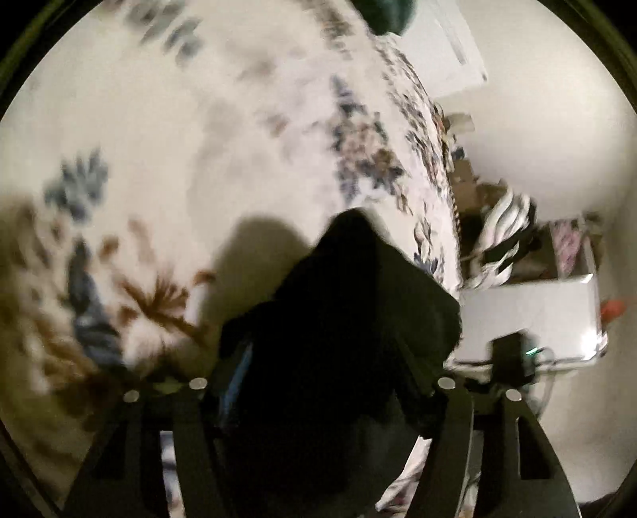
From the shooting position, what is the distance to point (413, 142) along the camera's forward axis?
45.9 centimetres

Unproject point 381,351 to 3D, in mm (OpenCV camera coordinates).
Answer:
(27, 35, 99)

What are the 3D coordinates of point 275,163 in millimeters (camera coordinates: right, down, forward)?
(-30, -74, 155)

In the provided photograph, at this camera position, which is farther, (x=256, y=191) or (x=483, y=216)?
(x=483, y=216)

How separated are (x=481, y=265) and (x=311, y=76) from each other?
5.955 ft

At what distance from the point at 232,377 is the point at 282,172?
0.447 ft

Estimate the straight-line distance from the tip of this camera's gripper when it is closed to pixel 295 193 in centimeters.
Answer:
10.0

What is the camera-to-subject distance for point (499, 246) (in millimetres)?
1468

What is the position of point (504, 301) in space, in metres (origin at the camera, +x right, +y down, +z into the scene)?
(1.984, 0.329, 2.039)

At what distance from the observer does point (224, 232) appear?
0.125 m

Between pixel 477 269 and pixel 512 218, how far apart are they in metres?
0.525

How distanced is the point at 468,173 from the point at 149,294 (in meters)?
2.019

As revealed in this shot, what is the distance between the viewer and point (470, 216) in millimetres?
1779

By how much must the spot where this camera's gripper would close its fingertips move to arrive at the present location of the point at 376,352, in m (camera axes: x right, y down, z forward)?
(0.025, 0.001, -0.032)

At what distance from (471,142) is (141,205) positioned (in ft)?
7.180

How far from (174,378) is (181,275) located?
5.2 centimetres

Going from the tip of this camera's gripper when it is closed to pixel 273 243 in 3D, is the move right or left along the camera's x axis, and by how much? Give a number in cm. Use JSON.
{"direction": "left", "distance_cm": 2.9}

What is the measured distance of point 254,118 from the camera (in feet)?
0.458

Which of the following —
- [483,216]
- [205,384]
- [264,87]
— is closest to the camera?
[205,384]

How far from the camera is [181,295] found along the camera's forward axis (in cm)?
10.5

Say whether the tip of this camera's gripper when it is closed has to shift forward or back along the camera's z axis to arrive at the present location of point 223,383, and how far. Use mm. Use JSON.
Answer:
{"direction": "back", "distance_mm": 60}

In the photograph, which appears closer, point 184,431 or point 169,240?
point 184,431

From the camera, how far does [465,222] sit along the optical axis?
179.5 cm

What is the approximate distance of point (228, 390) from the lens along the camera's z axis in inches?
2.71

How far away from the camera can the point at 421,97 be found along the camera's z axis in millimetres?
761

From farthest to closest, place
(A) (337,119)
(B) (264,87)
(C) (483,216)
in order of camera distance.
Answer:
1. (C) (483,216)
2. (A) (337,119)
3. (B) (264,87)

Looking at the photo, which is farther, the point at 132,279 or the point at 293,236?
the point at 293,236
